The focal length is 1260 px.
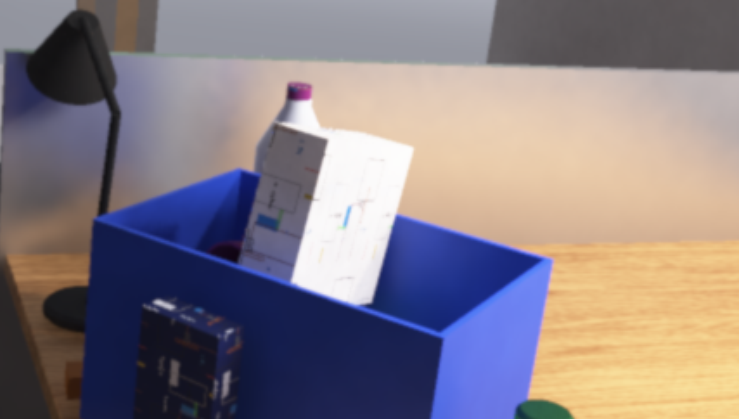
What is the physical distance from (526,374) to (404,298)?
0.155m

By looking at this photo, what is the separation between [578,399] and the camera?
58.92 inches

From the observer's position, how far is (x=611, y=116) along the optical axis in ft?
6.482

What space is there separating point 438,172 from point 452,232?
1.890 ft

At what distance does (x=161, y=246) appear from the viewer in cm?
118.1

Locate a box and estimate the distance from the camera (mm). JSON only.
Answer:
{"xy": [186, 400], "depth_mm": 1137}

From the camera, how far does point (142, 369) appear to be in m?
1.158

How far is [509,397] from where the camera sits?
1270 millimetres

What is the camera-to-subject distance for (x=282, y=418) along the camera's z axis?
3.795ft

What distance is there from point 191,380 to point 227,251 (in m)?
0.258

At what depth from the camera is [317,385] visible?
3.708 ft

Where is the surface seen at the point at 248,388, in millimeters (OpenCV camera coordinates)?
(-113, 167, 1169)

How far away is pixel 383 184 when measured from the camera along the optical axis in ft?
4.251

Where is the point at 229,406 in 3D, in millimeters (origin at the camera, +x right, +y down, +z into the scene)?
(-128, 180, 1146)
